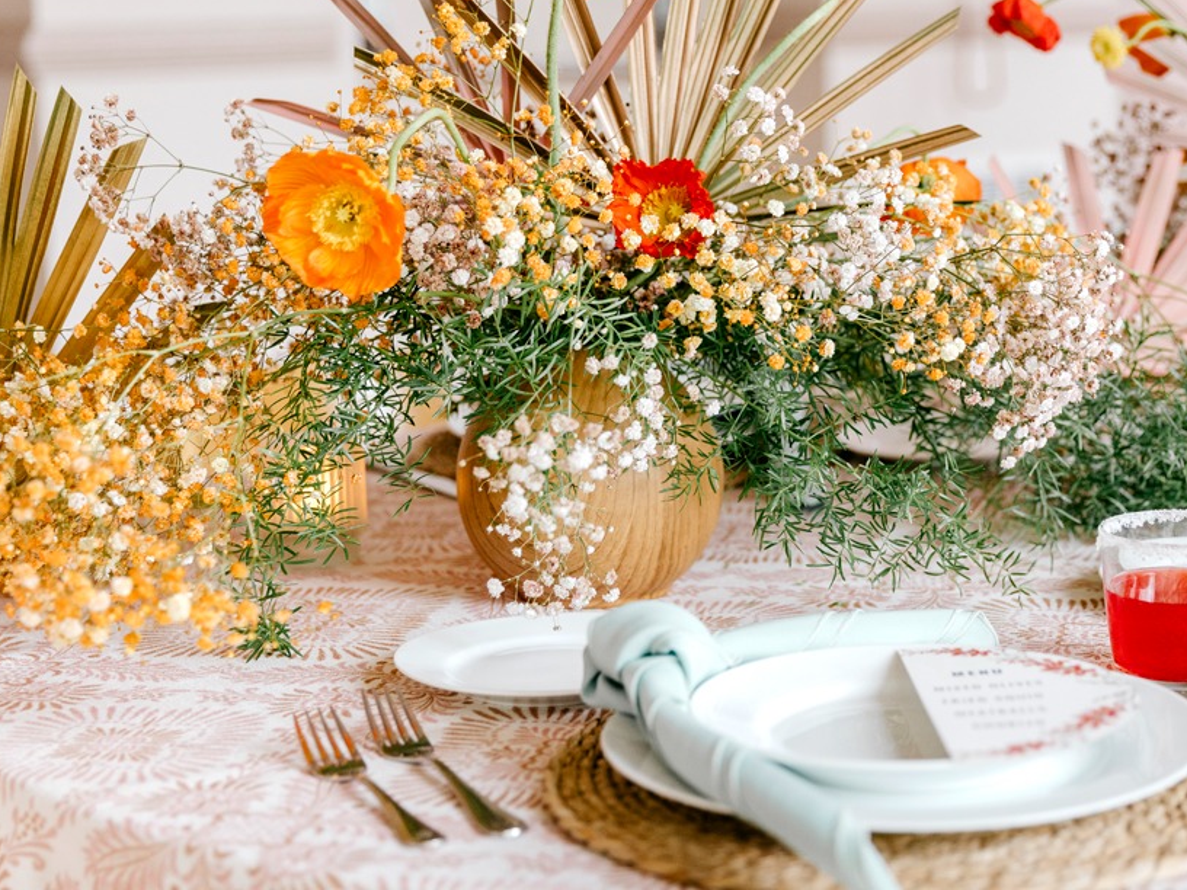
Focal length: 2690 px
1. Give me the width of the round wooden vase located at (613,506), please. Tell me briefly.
It's about 0.5 ft across.
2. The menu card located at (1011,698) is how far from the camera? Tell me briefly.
It's roughly 4.0 ft from the lens.
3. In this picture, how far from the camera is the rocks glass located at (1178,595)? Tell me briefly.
Its depth is about 4.4 ft.
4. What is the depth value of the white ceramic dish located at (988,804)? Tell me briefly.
Roughly 3.8 ft from the viewpoint.
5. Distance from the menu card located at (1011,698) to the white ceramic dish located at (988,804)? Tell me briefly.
I get 0.3 ft.
